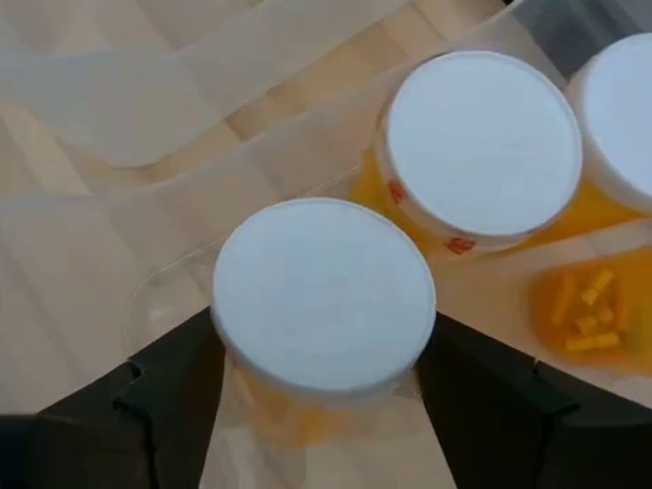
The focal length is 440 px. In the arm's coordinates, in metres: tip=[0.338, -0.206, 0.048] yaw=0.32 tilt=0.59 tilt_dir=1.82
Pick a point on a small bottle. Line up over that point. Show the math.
Small bottle: at (469, 178)
Where the gripper would land: (324, 322)
Error right in the image ~ 0.029 m
Error up in the image ~ 0.029 m
Image right, in the arm's axes = (cos(yaw), sin(yaw)) = (cos(0.32), sin(0.32)) = (0.949, 0.315)
Image up, in the arm's axes = (-sin(yaw), cos(yaw)) = (-0.315, 0.949)
Move = error right * image right + error up * image up = 0.029 * (0.949, 0.315) + 0.029 * (-0.315, 0.949) = (0.018, 0.037) m
New position = tip + move = (0.338, -0.206) + (0.018, 0.037) = (0.356, -0.169) m
Distance to move = sqrt(0.018**2 + 0.037**2) = 0.041 m
Lined up already (within 0.02 m)? 0.041 >= 0.02, so no
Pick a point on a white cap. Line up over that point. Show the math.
White cap: at (325, 292)
Where the gripper would land: (324, 322)
Error right in the image ~ -0.004 m
Error up in the image ~ 0.004 m
Image right, in the arm's axes = (cos(yaw), sin(yaw)) = (cos(0.32), sin(0.32)) = (0.949, 0.315)
Image up, in the arm's axes = (-sin(yaw), cos(yaw)) = (-0.315, 0.949)
Move = error right * image right + error up * image up = -0.004 * (0.949, 0.315) + 0.004 * (-0.315, 0.949) = (-0.005, 0.003) m
New position = tip + move = (0.338, -0.206) + (-0.005, 0.003) = (0.333, -0.203) m
Distance to move = sqrt((-0.005)**2 + 0.003**2) = 0.006 m
Lined up already (within 0.02 m)? 0.006 < 0.02, so yes
